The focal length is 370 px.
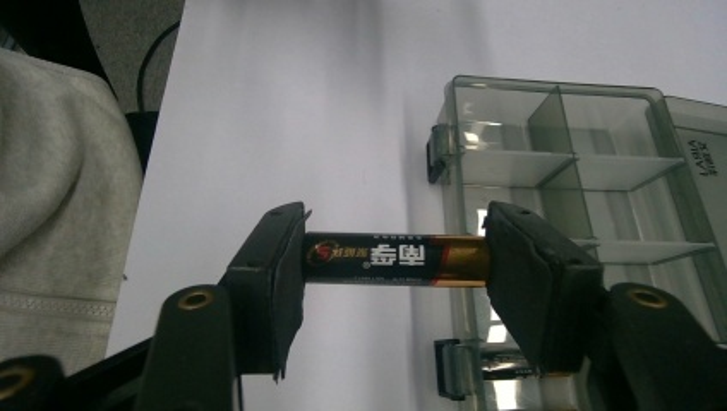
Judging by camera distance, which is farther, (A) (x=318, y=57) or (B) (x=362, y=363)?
(A) (x=318, y=57)

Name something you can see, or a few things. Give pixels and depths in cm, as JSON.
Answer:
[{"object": "open compartment box", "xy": [585, 172], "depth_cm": 21.8}, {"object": "battery", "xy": [390, 257], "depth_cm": 8.9}]

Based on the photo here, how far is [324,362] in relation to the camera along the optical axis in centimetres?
19.3

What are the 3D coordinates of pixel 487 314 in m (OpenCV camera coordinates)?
(0.070, 0.061, 0.207)

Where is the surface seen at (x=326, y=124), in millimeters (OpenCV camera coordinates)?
(-24, -54, 245)

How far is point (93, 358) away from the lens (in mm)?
213

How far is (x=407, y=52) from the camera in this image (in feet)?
0.895

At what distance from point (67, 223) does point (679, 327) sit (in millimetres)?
291

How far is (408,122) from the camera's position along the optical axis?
0.251 meters

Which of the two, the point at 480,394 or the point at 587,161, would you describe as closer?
the point at 480,394

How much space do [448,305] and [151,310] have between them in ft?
0.525

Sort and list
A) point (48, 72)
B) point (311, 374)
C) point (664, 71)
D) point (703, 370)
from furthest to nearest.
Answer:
1. point (664, 71)
2. point (48, 72)
3. point (311, 374)
4. point (703, 370)

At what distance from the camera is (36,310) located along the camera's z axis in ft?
0.680

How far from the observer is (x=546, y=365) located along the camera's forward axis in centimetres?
7.1

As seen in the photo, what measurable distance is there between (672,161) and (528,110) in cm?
8.2

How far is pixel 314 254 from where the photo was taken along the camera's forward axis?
8.9cm

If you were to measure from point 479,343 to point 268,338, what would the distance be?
12.1cm

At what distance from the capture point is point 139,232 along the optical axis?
0.691 feet
